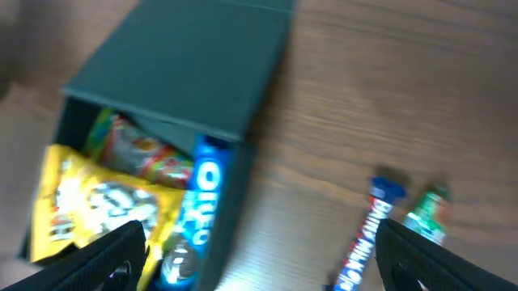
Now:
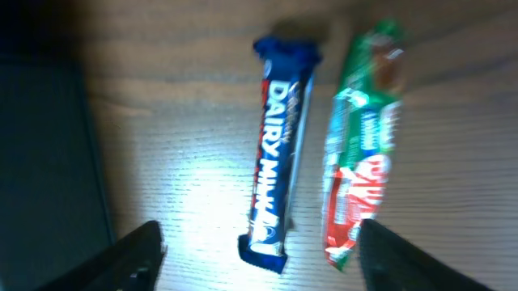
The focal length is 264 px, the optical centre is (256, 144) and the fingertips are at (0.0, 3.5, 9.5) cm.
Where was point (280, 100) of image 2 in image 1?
[383, 212]
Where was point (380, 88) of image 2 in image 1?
[436, 221]
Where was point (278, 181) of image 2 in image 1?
[367, 255]
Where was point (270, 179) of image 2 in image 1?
[364, 253]
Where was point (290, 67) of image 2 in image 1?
[391, 195]
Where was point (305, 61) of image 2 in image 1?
[399, 195]
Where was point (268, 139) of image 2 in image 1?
[366, 228]
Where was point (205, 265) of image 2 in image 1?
out of view
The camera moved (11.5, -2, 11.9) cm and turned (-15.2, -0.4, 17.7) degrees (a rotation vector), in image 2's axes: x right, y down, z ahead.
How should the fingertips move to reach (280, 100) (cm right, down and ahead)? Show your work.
Same point in image 1: (383, 212)
Lens distortion: small
With the camera's turn undone = (383, 212) rotated by (15.2, 0.4, -17.7) degrees = (387, 100)
Parallax in x = 387 - 280 = 107 px
Pixels from centre = 387 - 256 = 131 px
Depth = (focal length * move right - pixels from centre * move ahead) / parallax = (264 * 11.5 - 131 * 11.9) / 107 = (3036 - 1558.9) / 107 = 1477.1 / 107 = 13.8 cm
Right of the camera = (x - centre x) * depth / focal length = (280 - 256) * 13.8 / 264 = 1.3 cm
Down from the camera = (y - centre y) * depth / focal length = (100 - 144) * 13.8 / 264 = -2.3 cm
From the fingertips = (right, down, depth) - fingertips = (1.3, -2.3, 13.8) - (0.0, 3.5, 9.5) = (1.3, -5.8, 4.3) cm
If I closed now, would that point be between the fingertips? no
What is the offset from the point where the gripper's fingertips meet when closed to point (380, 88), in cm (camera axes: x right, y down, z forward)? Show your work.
Same point in image 1: (436, 221)
Lens distortion: too large to triangulate
Depth by eye ~ 13.0 cm
Right of the camera = (x - centre x) * depth / focal length = (380 - 256) * 13.0 / 264 = 6.1 cm
Down from the camera = (y - centre y) * depth / focal length = (88 - 144) * 13.0 / 264 = -2.8 cm
From the fingertips = (right, down, depth) - fingertips = (6.1, -2.8, 13.0) - (0.0, 3.5, 9.5) = (6.1, -6.3, 3.5) cm
If I closed now, would that point be between the fingertips? no
